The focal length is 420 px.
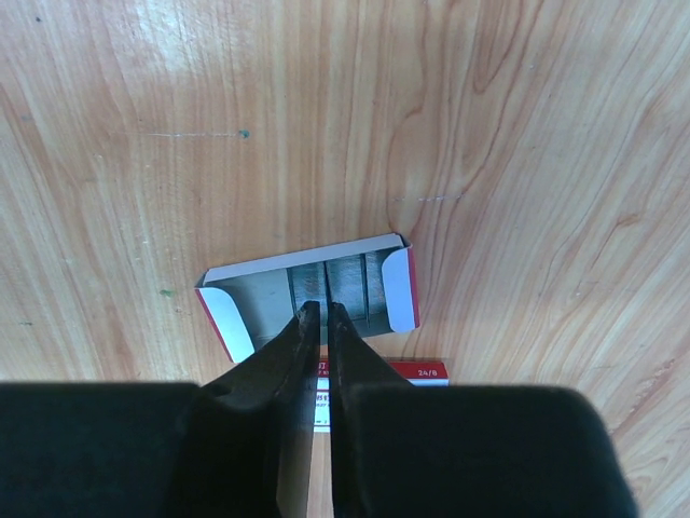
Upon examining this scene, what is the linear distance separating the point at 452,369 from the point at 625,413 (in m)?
0.114

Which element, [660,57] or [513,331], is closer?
[660,57]

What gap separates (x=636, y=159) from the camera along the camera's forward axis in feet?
0.436

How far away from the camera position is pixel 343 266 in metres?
0.142

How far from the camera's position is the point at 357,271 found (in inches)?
5.64

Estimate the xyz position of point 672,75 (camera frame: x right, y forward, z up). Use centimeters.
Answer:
(9.4, 11.8, 5.1)

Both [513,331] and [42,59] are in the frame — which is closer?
[42,59]

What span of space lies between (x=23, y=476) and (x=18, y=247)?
0.438 feet

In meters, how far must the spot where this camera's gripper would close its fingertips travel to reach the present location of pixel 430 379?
0.060

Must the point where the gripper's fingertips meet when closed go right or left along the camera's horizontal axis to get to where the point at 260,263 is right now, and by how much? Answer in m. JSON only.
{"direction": "left", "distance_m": 0.021}

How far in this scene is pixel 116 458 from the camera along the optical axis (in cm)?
3.0

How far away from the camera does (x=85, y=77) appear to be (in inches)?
4.17

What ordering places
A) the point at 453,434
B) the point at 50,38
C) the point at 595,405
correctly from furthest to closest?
the point at 595,405 > the point at 50,38 > the point at 453,434

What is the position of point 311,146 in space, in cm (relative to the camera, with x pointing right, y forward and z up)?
(-0.9, 12.2, 3.2)

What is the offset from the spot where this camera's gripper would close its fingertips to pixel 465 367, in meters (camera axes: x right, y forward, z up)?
(0.062, 0.039, -0.031)

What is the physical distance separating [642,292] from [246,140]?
0.165 meters

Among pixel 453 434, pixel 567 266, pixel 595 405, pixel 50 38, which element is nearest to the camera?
pixel 453 434

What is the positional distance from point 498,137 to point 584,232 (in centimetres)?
5.4

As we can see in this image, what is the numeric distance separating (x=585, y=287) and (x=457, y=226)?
0.215 feet

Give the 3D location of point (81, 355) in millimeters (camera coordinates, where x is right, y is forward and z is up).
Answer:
(-103, 164, -39)

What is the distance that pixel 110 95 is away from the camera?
109mm

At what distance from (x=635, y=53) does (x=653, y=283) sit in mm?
96

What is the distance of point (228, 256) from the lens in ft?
0.467

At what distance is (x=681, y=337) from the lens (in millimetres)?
189

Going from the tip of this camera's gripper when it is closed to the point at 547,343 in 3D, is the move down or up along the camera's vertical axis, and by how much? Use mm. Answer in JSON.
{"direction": "down", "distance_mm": 19}

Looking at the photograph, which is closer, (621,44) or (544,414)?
(544,414)

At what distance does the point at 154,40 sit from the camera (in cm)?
10.2
